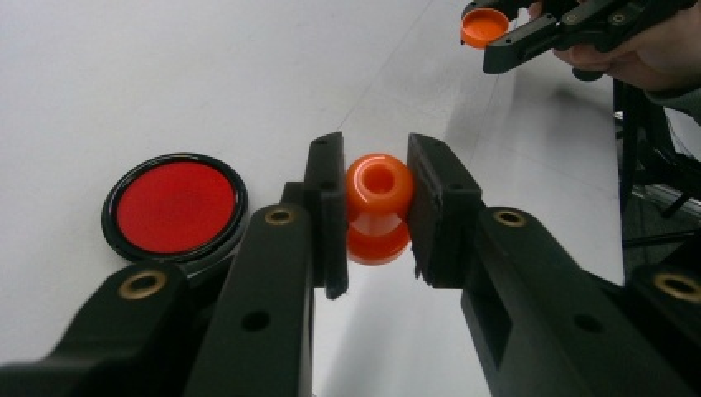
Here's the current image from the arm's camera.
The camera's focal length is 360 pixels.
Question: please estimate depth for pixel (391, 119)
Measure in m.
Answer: about 0.263 meters

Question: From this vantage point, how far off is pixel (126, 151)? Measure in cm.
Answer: about 20.9 centimeters

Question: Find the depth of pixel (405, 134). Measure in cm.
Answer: about 25.6 centimeters

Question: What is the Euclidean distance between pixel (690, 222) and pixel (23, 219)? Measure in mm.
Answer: about 1573 millimeters

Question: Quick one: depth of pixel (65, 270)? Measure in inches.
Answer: about 6.5 inches

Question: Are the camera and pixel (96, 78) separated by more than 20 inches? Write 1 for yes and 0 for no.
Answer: 0

